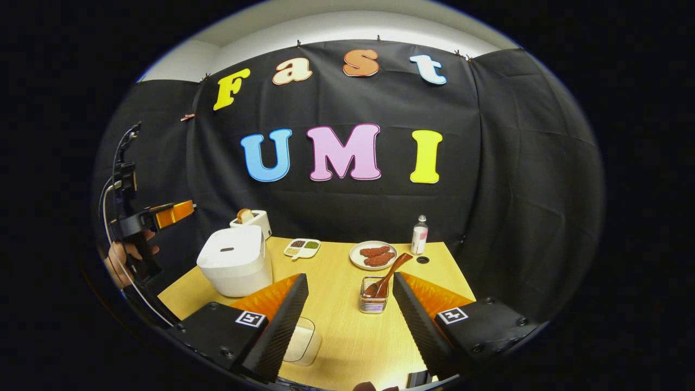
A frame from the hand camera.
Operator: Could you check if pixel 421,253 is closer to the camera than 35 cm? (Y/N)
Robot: N.
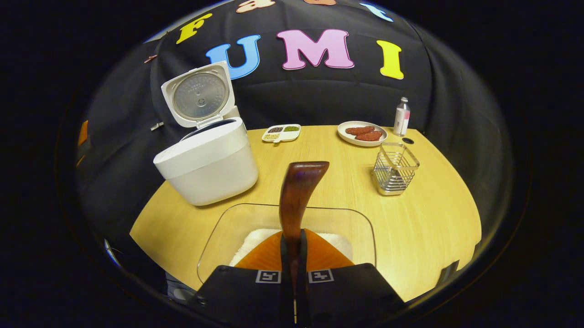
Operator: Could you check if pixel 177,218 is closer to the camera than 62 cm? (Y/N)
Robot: Y.
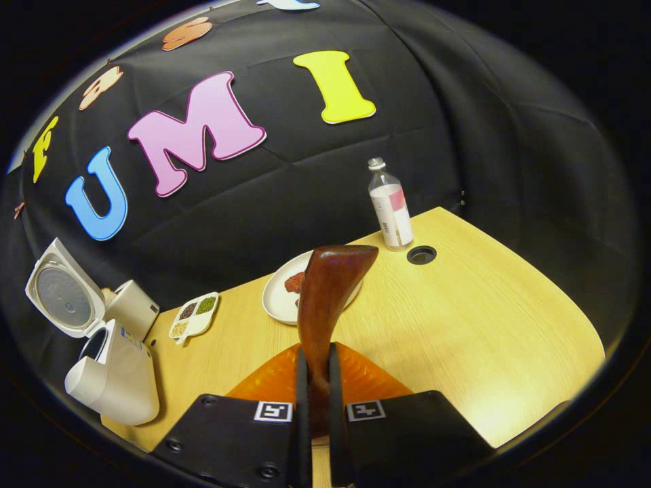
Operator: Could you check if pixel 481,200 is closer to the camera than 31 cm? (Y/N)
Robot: N.
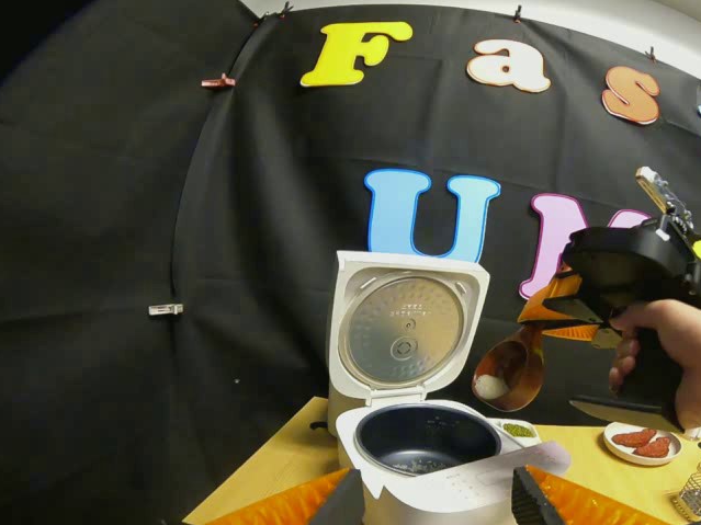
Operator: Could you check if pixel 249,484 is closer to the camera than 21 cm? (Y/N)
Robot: N.
